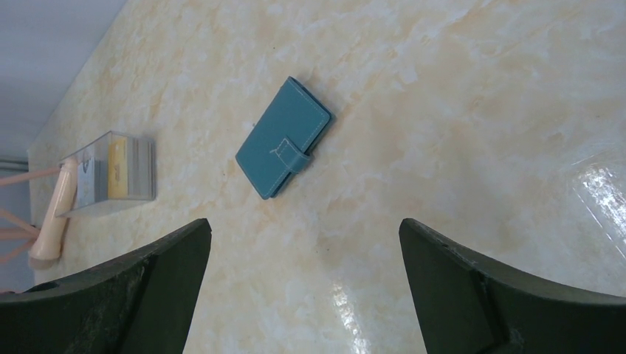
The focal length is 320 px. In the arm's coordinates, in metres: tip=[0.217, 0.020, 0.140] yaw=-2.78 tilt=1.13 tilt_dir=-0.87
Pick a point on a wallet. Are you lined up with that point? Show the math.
Wallet: pixel (272, 156)
Where the gripper would land if it went straight down: (402, 225)
Gap right in the picture: about -0.117 m
Gap up in the picture: about 0.067 m
Picture right, in the arm's axes = (cos(yaw), sin(yaw)) = (cos(-2.78), sin(-2.78)) = (-0.935, -0.354)
Picture up, in the arm's axes = (-sin(yaw), cos(yaw)) = (0.354, -0.935)
Move = gap right * picture right + gap up * picture up = -0.117 * (-0.935, -0.354) + 0.067 * (0.354, -0.935) = (0.133, -0.021) m
New position = tip + move = (0.217, 0.020) + (0.133, -0.021) = (0.350, -0.001) m
Length of the move = sqrt(0.133^2 + (-0.021)^2) = 0.135 m
Lined up (within 0.02 m)? 0.135 >= 0.02, so no
